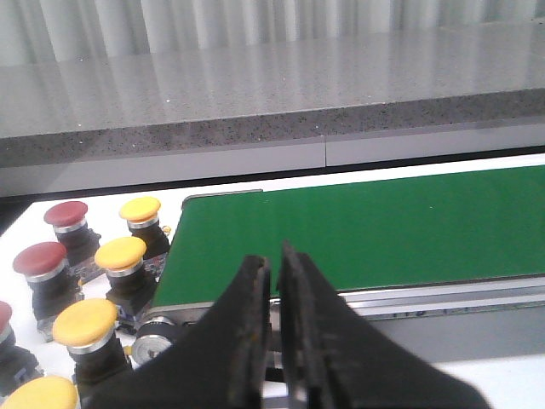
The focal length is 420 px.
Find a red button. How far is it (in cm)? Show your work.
Location: (66, 213)
Endpoints: (45, 213), (85, 213)
Apparent size = 85 - 45 = 40 px
Actual size ≈ 3.6 cm
Distance from the camera = focal length · actual size / apparent size = 420 · 3.6 / 40 = 37.8 cm
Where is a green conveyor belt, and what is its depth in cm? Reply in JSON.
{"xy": [451, 227], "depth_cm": 32.5}
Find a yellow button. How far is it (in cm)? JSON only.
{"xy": [88, 319], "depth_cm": 26.5}
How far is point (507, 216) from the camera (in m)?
0.333
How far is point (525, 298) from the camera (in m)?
0.276
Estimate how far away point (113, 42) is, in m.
1.003
